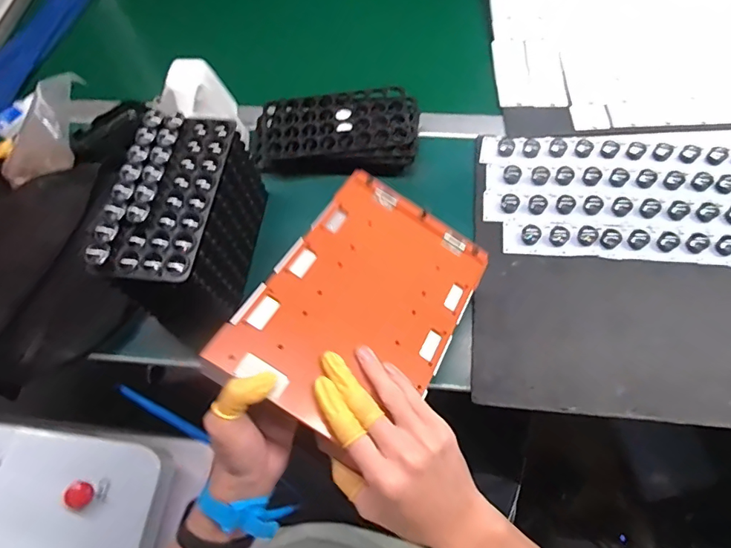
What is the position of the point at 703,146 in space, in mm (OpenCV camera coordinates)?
(439, -166, 594)

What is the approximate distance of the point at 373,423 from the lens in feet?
1.163

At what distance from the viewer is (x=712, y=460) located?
869 mm

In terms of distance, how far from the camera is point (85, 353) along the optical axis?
56.1 cm

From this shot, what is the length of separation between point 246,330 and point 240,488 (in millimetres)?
121

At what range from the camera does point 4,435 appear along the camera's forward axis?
1.861 ft

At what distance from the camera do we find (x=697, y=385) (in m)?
0.491

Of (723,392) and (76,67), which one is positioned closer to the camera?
(723,392)

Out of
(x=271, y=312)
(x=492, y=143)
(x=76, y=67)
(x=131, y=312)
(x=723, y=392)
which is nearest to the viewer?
(x=271, y=312)

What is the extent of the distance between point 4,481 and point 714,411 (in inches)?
30.24

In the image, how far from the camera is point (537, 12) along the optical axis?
28.68 inches

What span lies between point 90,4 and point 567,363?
0.974m

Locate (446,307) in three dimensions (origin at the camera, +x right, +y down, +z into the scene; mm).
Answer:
(77, 32, 445)

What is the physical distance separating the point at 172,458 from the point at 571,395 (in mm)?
533

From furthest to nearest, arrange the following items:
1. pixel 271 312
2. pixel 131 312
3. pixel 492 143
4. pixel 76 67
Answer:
1. pixel 76 67
2. pixel 492 143
3. pixel 131 312
4. pixel 271 312

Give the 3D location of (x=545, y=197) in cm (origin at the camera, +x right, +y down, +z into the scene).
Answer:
(23.1, -9.8, 59.4)

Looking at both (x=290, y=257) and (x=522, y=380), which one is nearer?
(x=290, y=257)

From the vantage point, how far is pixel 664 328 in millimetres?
514

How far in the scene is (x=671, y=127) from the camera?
2.033ft

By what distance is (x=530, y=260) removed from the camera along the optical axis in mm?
565

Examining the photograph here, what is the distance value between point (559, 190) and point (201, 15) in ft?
2.397

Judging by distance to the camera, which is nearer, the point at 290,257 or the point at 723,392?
the point at 290,257

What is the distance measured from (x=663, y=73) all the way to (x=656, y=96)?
0.172ft
